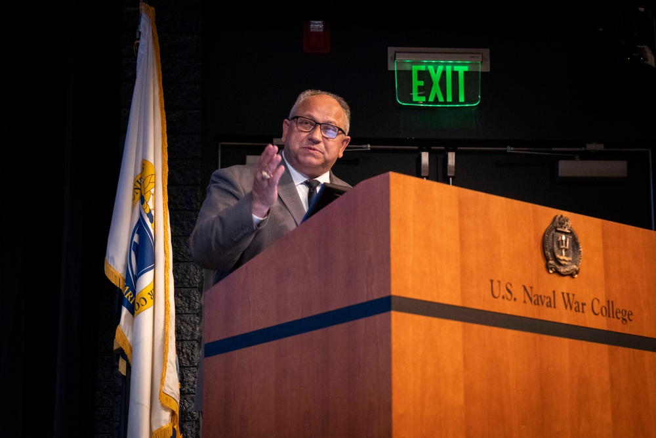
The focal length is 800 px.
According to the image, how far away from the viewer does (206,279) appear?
3609 mm

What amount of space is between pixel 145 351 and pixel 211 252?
1.39 metres

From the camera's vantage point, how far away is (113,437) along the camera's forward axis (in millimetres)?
3715

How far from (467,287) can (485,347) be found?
4.3 inches

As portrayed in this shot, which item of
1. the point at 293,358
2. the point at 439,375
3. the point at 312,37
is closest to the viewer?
the point at 439,375

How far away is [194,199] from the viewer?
156 inches

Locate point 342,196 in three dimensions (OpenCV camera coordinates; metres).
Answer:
(0.03, -0.04, 1.53)

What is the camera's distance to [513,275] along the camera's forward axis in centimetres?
151

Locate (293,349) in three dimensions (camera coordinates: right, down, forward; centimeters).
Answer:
(-7, 27, 164)

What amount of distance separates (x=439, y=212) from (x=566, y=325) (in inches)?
14.6

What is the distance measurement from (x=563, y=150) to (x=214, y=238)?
111 inches

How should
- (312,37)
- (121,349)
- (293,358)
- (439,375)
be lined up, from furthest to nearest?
1. (312,37)
2. (121,349)
3. (293,358)
4. (439,375)

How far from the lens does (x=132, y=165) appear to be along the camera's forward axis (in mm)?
3566

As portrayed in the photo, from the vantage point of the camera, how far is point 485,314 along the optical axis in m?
1.45

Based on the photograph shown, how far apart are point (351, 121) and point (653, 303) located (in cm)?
269

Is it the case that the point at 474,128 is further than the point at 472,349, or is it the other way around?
the point at 474,128

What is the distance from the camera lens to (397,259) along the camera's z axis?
136cm

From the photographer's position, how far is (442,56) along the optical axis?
430 cm

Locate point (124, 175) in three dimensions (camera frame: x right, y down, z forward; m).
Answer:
(-0.90, -0.19, 3.55)

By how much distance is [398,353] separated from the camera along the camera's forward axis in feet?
4.34

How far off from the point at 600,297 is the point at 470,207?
1.26 feet

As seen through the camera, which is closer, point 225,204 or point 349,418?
point 349,418

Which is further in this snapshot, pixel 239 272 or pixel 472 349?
pixel 239 272
